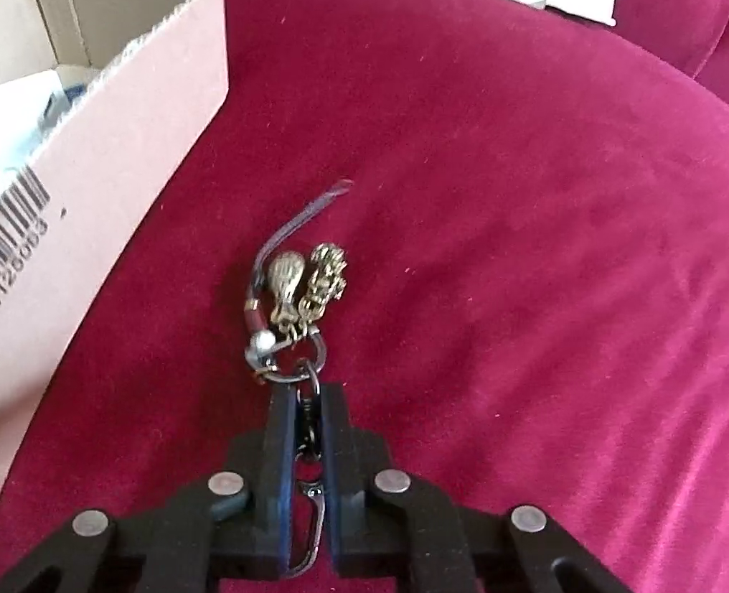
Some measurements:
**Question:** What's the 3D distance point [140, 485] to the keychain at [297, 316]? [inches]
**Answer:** 3.1 in

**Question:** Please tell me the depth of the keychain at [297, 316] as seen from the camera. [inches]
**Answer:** 5.8 in

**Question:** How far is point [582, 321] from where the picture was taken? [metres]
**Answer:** 0.165 m

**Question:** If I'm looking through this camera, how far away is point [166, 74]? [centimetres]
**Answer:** 12.8 cm

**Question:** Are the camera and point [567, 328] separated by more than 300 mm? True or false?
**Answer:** false

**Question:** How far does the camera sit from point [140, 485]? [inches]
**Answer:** 4.7 in

